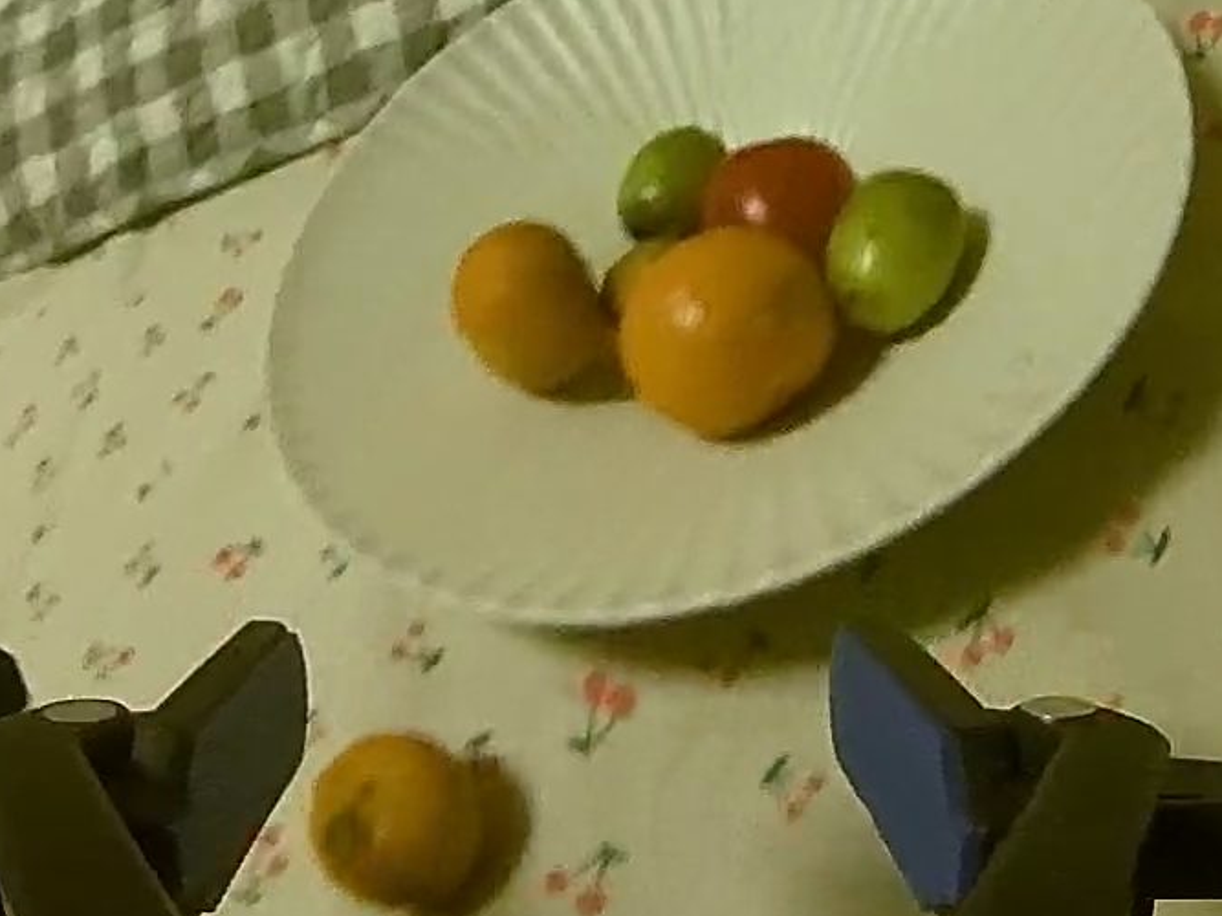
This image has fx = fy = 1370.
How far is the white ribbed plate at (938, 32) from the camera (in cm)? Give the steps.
Real size ≈ 20.6 cm
Opposite edges: (299, 485), (1158, 22)
Apparent size = sqrt((1158 - 299)^2 + (485 - 22)^2) = 976 px
Distance from the camera = focal length * real size / apparent size = 1370 * 20.6 / 976 = 28.9 cm
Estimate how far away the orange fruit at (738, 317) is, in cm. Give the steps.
Real size ≈ 4.3 cm
Opposite edges: (642, 398), (809, 259)
Apparent size = sqrt((809 - 642)^2 + (398 - 259)^2) = 217 px
Distance from the camera = focal length * real size / apparent size = 1370 * 4.3 / 217 = 27.1 cm
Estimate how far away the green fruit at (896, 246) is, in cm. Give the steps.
Real size ≈ 3.4 cm
Opposite edges: (856, 327), (931, 176)
Apparent size = sqrt((931 - 856)^2 + (327 - 176)^2) = 169 px
Distance from the camera = focal length * real size / apparent size = 1370 * 3.4 / 169 = 27.6 cm
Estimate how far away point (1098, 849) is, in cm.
7.5
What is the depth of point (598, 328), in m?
0.296
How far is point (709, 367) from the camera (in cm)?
26.3
